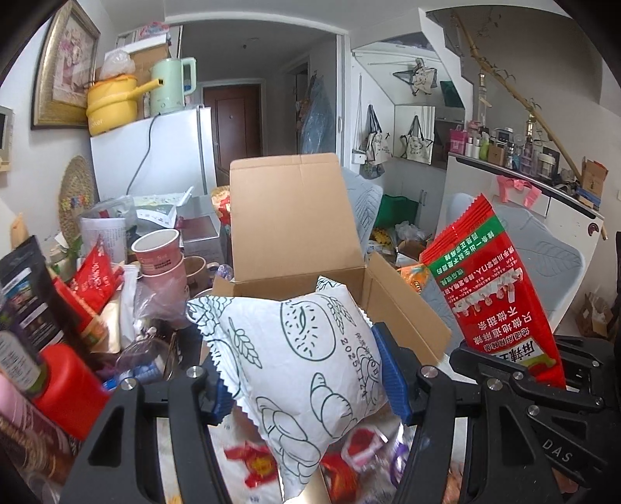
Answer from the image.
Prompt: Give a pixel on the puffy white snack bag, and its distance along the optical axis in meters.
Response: [295, 349], 0.07 m

